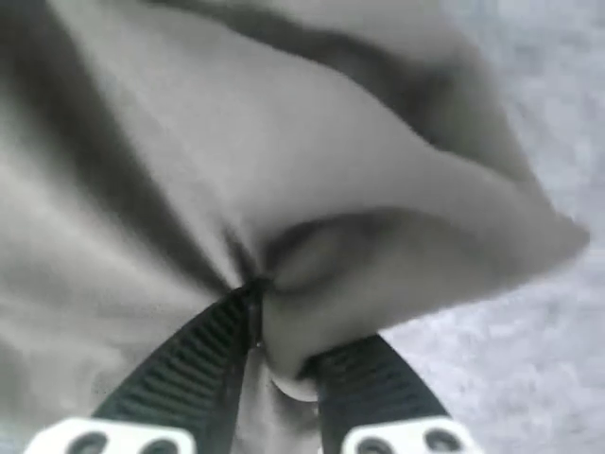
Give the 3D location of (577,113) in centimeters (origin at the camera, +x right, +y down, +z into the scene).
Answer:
(6.7, -2.6, 10.4)

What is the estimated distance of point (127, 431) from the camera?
0.237 ft

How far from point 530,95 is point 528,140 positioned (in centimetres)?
1.2

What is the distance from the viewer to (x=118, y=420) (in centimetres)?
7.7

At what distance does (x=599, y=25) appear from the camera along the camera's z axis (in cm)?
9.2

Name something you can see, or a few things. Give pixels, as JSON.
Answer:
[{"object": "dark olive shirt", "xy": [283, 141]}]

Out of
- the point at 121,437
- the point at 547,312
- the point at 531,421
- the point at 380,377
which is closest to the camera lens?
the point at 121,437

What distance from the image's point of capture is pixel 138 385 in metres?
0.086

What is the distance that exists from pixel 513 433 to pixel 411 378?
0.127 meters

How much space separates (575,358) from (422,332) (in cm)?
5.8

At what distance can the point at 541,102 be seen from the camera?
103 mm

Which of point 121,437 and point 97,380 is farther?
point 97,380

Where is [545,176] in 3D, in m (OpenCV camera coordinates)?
(0.065, -0.012, 0.114)

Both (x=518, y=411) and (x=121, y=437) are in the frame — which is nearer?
(x=121, y=437)

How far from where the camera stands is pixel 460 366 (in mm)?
160

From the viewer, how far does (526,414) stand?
0.175 metres

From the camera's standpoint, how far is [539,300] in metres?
0.139
